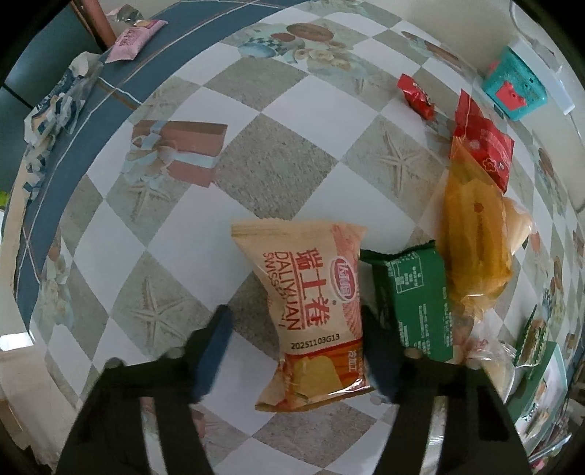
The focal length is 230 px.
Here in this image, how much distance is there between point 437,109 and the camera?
142 mm

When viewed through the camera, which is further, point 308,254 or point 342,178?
point 342,178

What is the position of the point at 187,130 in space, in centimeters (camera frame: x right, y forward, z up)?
(-7.6, 13.3, 8.7)

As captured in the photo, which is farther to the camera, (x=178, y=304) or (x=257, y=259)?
(x=178, y=304)

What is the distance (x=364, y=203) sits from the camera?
13.0 cm

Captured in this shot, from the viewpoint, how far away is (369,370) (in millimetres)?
87

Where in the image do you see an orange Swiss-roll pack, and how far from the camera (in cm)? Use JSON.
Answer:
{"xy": [314, 303], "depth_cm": 8.8}

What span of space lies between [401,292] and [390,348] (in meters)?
0.033

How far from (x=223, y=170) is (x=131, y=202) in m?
0.072

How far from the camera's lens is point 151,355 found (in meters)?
0.117

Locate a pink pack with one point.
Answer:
[132,37]

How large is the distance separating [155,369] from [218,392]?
72 millimetres

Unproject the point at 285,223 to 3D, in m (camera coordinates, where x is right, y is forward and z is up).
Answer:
(-0.003, 0.105, 0.013)

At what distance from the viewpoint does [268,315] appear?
123 mm

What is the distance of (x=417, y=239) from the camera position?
0.129 metres

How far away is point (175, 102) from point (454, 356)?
0.295 meters

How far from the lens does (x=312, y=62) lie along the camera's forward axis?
0.142 metres

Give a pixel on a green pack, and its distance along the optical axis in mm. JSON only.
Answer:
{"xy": [413, 296], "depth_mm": 100}

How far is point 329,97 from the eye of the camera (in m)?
0.138

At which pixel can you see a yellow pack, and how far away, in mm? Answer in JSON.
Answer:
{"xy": [475, 241], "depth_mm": 94}
